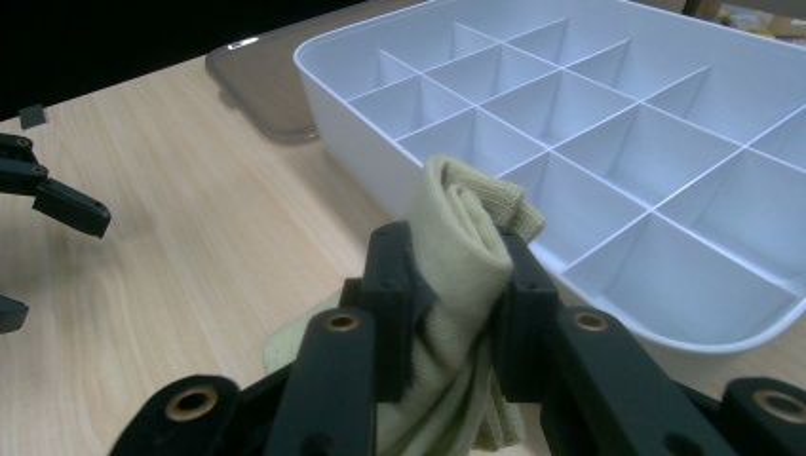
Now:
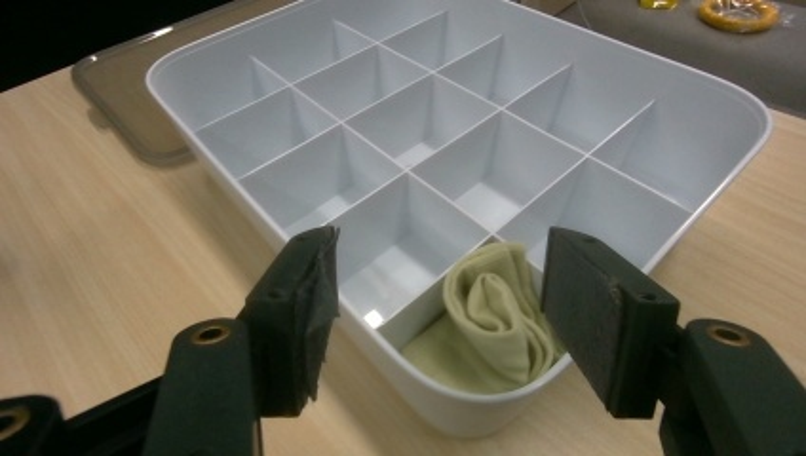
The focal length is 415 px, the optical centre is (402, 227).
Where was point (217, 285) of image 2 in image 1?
[340, 251]
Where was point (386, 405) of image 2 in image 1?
hidden
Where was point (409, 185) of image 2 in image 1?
[548, 164]
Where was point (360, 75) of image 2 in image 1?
[482, 69]
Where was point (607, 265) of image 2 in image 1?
on the gripper
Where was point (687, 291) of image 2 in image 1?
out of view
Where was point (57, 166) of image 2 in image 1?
[191, 138]
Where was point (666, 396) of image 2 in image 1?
on the gripper
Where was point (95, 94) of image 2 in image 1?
[224, 80]
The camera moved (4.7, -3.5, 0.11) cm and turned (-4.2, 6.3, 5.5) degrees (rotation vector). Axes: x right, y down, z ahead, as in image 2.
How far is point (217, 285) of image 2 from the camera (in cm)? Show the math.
Same point in image 1: (340, 251)
Lens distortion: small
Corrected for the turn = (340, 251) rotated by (4.2, -6.3, -5.5) degrees = (294, 229)
Parallax in x = 294 − 217 = 77 px
Pixels from centre = 294 − 402 = -108 px
Depth = (focal length × move right − pixels from centre × move ahead) / parallax = (415 × 4.7 − (-108) × 0.11) / 77 = (1950.5 − (-11.88)) / 77 = 1962.38 / 77 = 25.5 cm
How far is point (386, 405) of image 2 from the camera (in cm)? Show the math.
Same point in image 1: hidden, so can't triangulate
Estimated depth ≈ 20.5 cm
